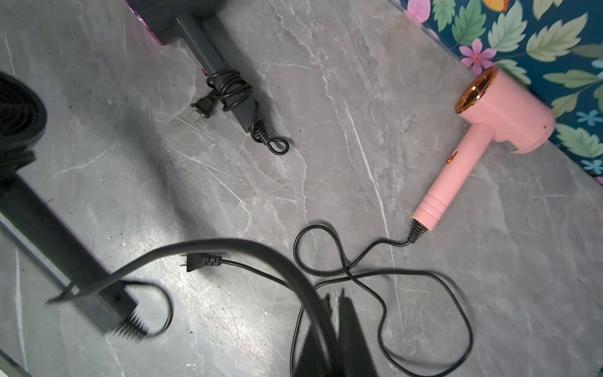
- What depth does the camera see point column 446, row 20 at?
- 34.4 cm
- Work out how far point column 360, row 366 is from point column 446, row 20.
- 44.7 cm
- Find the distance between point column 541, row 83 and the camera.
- 31.1 cm
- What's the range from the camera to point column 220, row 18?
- 38.9 cm
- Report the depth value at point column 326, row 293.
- 37.0 cm
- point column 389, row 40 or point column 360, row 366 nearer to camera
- point column 360, row 366
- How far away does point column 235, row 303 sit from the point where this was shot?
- 37.2 cm
